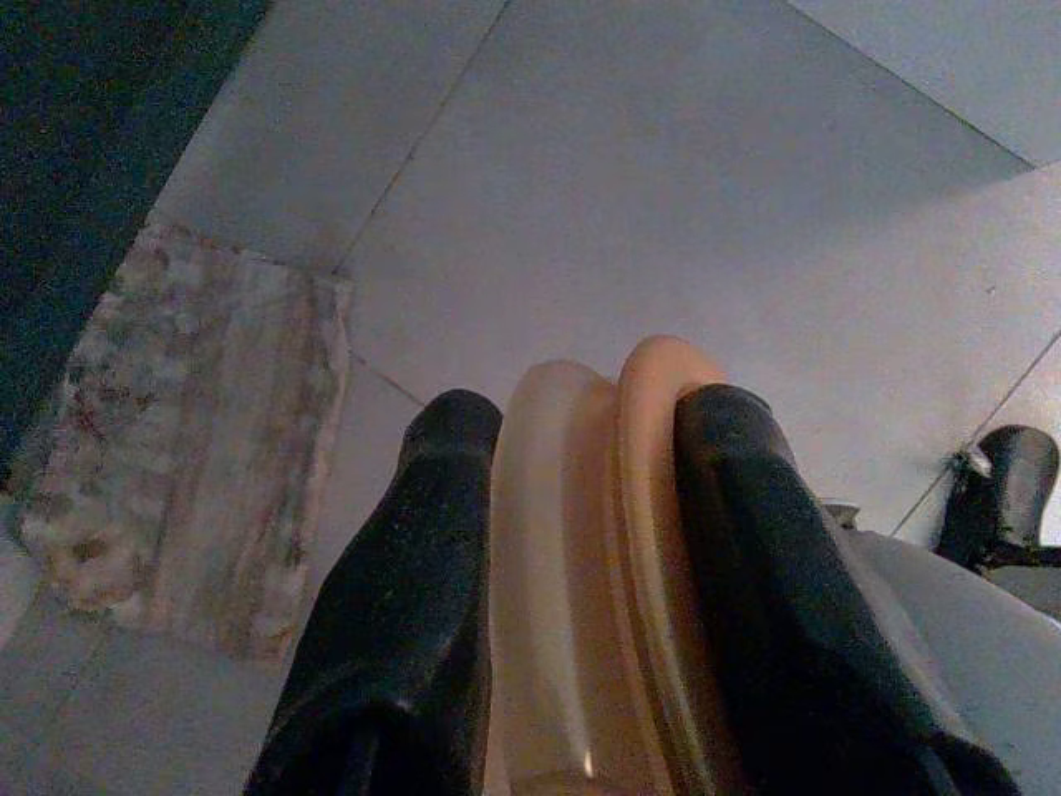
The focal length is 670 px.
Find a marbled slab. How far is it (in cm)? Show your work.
Location: (181, 448)
Opposite edges: (141, 626), (244, 254)
Apparent size = √((244 - 141)² + (626 - 254)²) = 386 px
True size ≈ 41.2 cm
Depth = focal length · true size / apparent size = 670 · 41.2 / 386 = 71.5 cm
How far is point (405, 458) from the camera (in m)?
0.082
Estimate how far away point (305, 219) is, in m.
0.665
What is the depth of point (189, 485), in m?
0.696
